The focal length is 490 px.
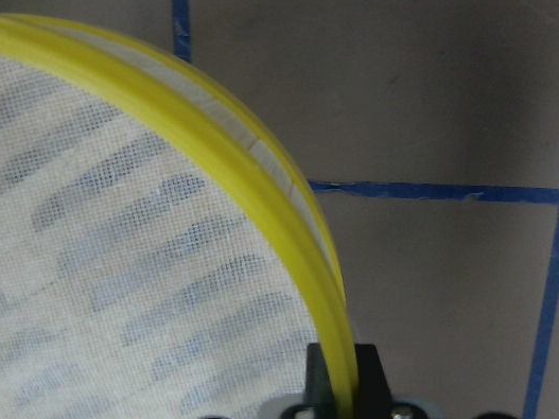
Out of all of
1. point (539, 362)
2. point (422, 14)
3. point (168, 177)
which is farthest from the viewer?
point (539, 362)

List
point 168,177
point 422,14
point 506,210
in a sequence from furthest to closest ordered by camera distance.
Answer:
point 506,210
point 422,14
point 168,177

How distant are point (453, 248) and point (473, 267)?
0.02 m

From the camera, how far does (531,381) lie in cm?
33.5

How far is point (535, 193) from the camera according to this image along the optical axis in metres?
0.30

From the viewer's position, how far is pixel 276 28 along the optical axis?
0.927 feet

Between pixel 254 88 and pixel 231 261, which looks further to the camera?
pixel 254 88

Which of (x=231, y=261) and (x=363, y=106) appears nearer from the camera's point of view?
(x=231, y=261)

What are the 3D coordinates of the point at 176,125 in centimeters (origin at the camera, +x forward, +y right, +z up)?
(11.1, -2.3, 1.9)

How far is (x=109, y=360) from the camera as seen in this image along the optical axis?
0.556 ft

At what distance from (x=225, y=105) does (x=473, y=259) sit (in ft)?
0.75

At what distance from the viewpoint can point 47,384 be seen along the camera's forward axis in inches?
6.83

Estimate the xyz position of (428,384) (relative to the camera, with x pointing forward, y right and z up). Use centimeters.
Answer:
(34.1, 10.3, -12.1)

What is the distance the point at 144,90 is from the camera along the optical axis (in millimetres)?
111

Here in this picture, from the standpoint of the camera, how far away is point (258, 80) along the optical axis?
11.48 inches

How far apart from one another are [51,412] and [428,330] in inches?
9.24

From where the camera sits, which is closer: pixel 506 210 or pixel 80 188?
pixel 80 188

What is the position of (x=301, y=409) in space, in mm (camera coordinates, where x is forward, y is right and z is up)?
(117, 5, -47)

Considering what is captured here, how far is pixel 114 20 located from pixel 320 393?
249mm

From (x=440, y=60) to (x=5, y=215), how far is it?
23.3cm

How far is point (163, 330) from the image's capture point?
0.17 metres

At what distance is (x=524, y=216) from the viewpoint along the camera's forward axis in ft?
0.99

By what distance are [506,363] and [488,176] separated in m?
0.13
